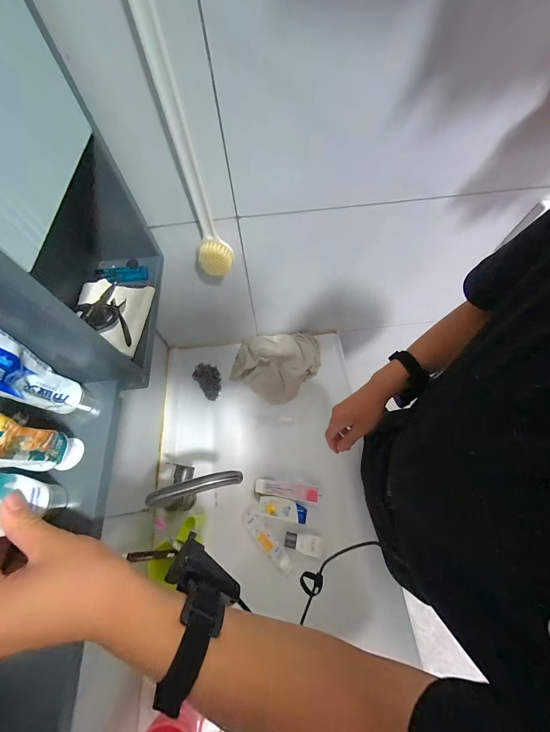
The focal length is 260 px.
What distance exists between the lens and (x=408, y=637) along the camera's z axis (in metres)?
0.476

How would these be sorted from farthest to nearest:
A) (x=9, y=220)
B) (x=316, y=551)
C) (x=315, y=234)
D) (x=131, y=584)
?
(x=316, y=551), (x=315, y=234), (x=9, y=220), (x=131, y=584)

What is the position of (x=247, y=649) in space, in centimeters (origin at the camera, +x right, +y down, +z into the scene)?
(-2.2, 23.1, 21.4)

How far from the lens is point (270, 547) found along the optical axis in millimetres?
647

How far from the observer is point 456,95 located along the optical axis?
326mm

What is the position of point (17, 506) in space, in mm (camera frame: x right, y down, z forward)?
(-222, 121, 226)

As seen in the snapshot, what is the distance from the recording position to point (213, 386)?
2.317 feet

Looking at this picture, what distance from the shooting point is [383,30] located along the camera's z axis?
23.7 cm

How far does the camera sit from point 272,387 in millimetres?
722

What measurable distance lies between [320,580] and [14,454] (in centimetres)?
50.1

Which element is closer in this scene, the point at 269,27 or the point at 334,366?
the point at 269,27

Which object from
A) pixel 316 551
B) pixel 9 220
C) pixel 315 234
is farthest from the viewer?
pixel 316 551

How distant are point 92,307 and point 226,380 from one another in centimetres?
44.4

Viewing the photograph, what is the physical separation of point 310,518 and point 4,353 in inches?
27.13

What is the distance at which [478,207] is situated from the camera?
1.520ft

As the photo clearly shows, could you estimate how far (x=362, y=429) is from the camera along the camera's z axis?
46.9 centimetres

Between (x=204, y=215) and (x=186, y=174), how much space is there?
0.198 ft

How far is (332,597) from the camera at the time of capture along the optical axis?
20.55 inches

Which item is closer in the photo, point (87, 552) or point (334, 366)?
point (87, 552)

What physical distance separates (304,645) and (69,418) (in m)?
0.336

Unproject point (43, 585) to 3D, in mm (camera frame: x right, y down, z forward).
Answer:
(-166, 157, 189)

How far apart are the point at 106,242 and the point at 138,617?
1.556 ft

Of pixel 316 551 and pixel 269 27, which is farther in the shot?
pixel 316 551
